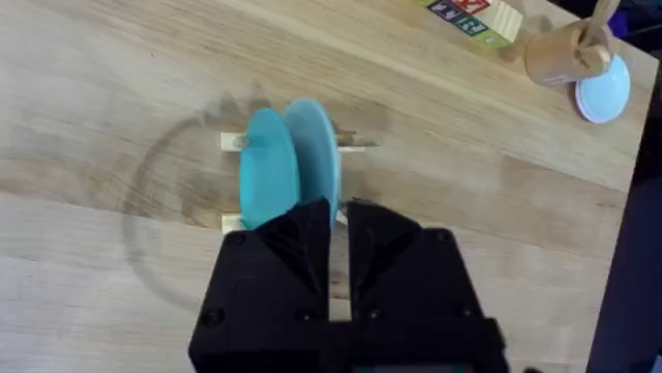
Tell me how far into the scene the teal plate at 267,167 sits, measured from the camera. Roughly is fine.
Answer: Roughly 26 centimeters.
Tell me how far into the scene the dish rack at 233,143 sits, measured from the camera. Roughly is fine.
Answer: Roughly 30 centimeters.
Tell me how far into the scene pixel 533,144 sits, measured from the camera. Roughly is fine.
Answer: Roughly 43 centimeters.
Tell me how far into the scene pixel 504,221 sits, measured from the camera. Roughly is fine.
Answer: Roughly 42 centimeters.
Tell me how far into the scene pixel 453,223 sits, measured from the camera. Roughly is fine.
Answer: Roughly 40 centimeters.
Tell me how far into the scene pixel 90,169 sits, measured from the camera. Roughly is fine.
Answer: Roughly 29 centimeters.
